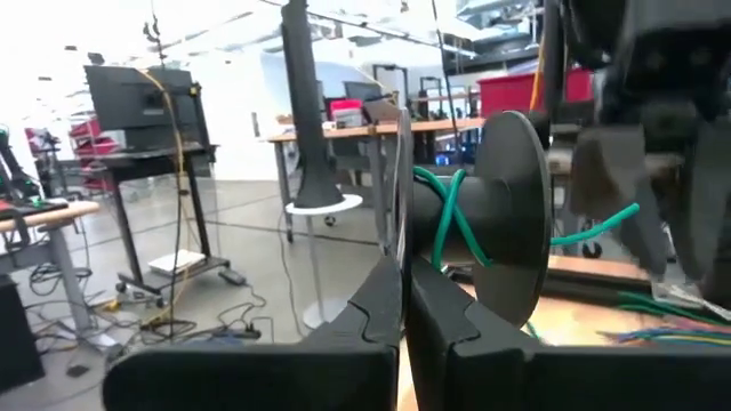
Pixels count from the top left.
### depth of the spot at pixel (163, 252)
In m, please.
About 2.952 meters.

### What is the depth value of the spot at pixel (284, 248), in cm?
About 326.9 centimeters.

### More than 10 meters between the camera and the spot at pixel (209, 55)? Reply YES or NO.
NO.

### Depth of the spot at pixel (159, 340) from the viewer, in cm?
About 194.3 centimeters.

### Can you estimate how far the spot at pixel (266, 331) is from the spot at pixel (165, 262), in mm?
About 1218 millimeters.

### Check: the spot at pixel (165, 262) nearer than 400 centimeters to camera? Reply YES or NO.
YES.

